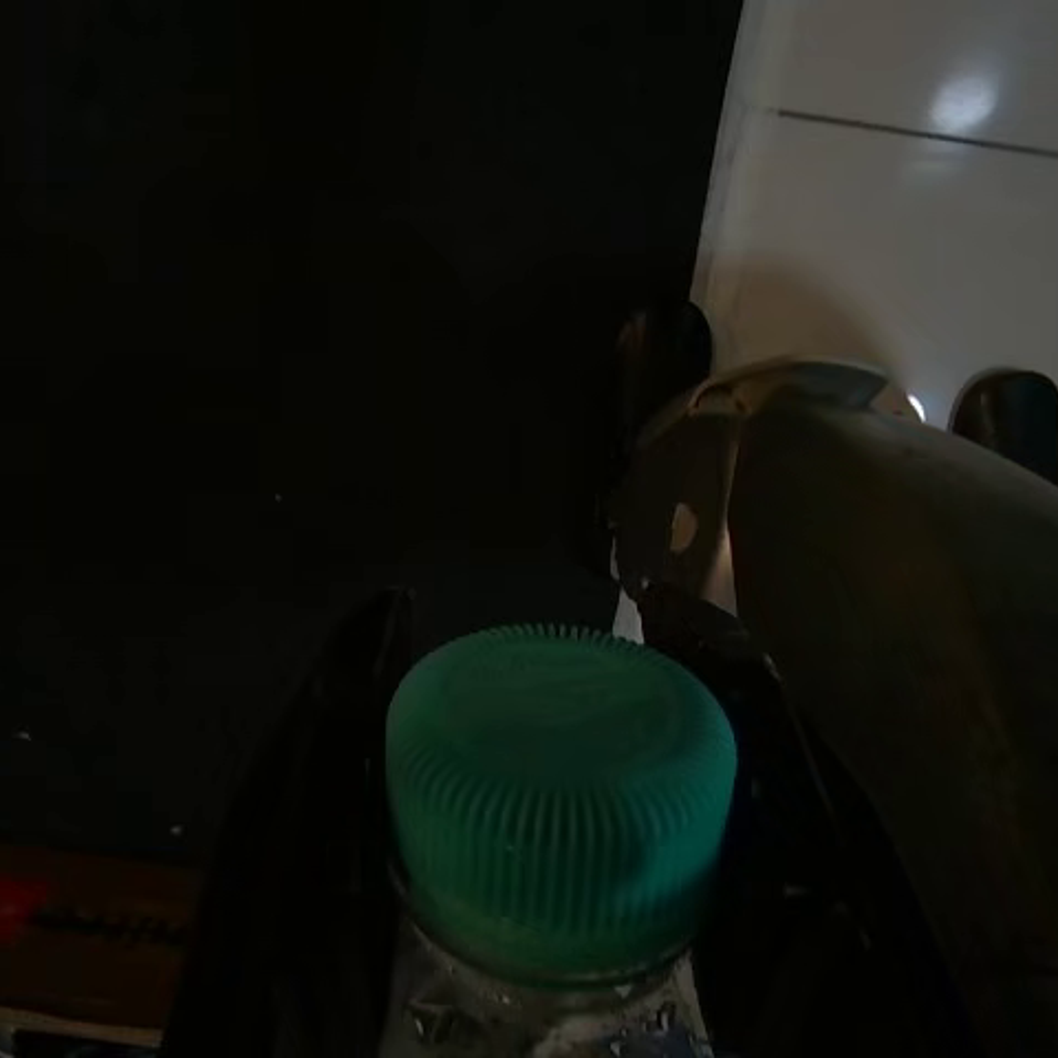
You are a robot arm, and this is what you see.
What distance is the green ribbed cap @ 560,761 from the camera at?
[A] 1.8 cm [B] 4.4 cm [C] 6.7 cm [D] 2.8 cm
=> C
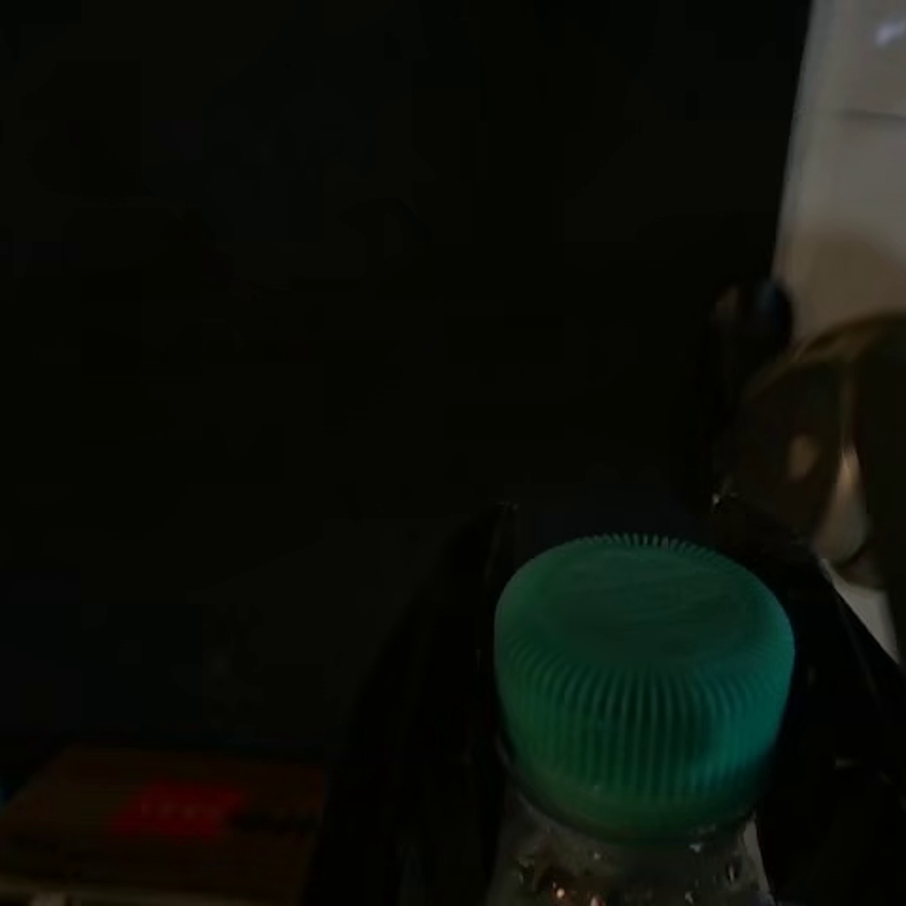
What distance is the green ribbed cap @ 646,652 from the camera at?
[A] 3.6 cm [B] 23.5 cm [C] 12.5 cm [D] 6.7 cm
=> D
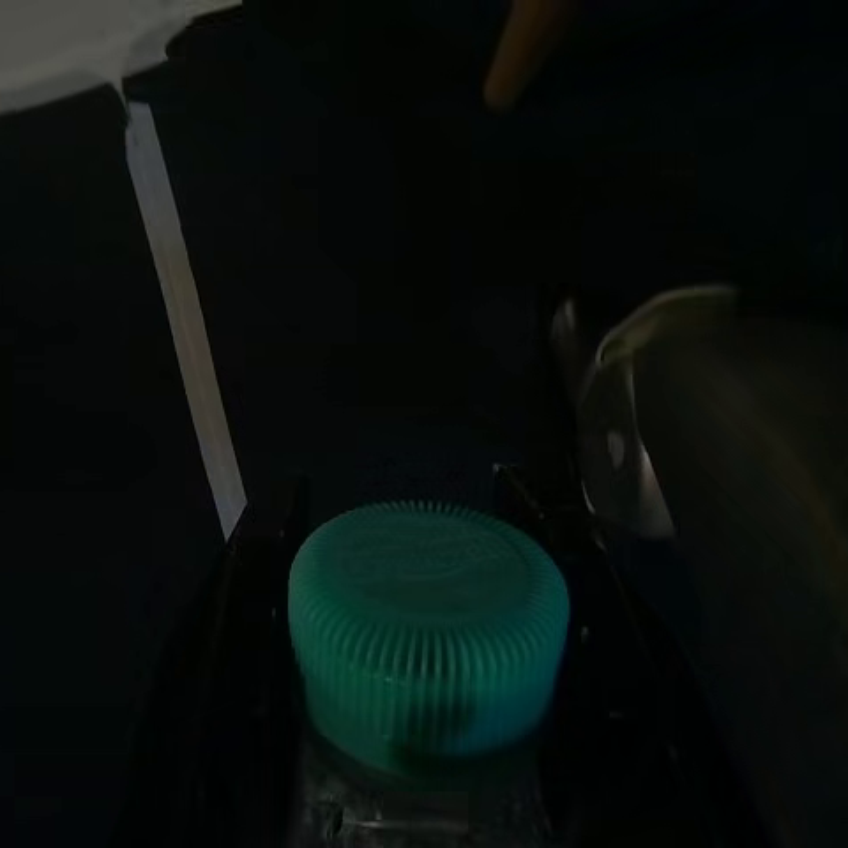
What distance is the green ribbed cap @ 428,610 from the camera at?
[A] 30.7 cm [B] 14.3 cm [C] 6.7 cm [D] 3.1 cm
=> C
